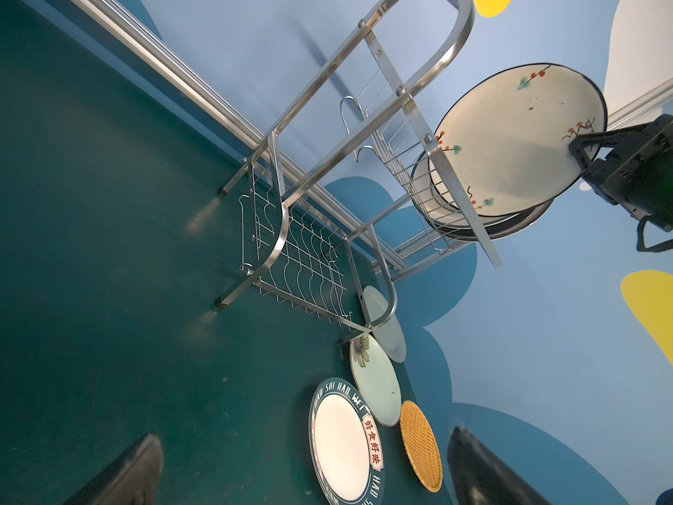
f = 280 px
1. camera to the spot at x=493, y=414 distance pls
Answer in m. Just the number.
0.728
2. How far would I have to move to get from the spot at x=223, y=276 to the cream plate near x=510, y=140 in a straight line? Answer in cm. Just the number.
44.7
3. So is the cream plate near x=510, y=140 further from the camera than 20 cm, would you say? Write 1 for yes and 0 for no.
1
